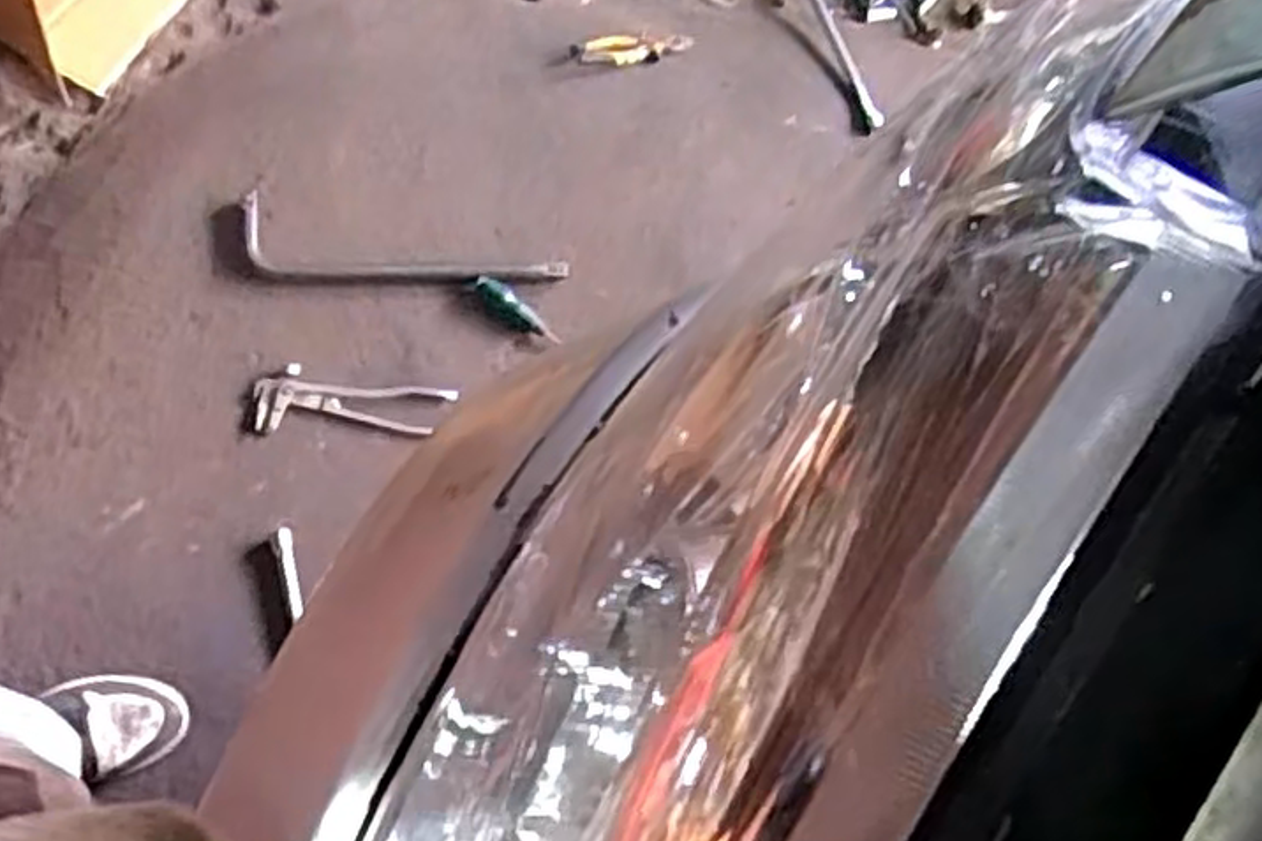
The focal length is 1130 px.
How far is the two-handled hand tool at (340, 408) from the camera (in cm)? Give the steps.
Opposite edges: (249, 399), (456, 402)
Physical size across the line of sight: about 25.8 cm
Apparent size = sqrt((456 - 249)^2 + (402 - 399)^2) = 207 px
Depth = focal length * physical size / apparent size = 1130 * 25.8 / 207 = 140.8 cm
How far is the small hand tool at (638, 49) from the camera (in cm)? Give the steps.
Opposite edges: (569, 50), (688, 49)
Physical size across the line of sight: about 18.6 cm
Apparent size = sqrt((688 - 569)^2 + (50 - 49)^2) = 119 px
Depth = focal length * physical size / apparent size = 1130 * 18.6 / 119 = 176.6 cm
